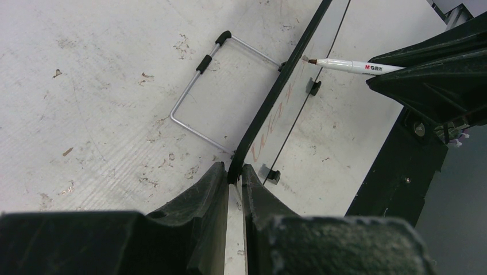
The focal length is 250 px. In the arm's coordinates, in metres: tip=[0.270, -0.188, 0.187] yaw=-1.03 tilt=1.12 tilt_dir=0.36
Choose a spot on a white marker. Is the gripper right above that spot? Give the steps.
White marker: at (354, 67)
Where the gripper would land: (188, 179)
Offset right in the image ≈ 0.102 m
Offset up in the image ≈ 0.087 m
Image right, in the arm's axes = (cos(yaw), sin(yaw)) = (cos(-1.03), sin(-1.03)) = (0.515, -0.857)
Image up, in the arm's axes = (-sin(yaw), cos(yaw)) = (0.857, 0.515)
Move = offset right × image right + offset up × image up = 0.102 × (0.515, -0.857) + 0.087 × (0.857, 0.515) = (0.127, -0.043) m
Target = tip + move = (0.270, -0.188) + (0.127, -0.043) = (0.397, -0.231) m
Distance to move = √(0.127² + (-0.043)²) = 0.134 m
Lined up (within 0.02 m)? 0.134 ≥ 0.02, so no
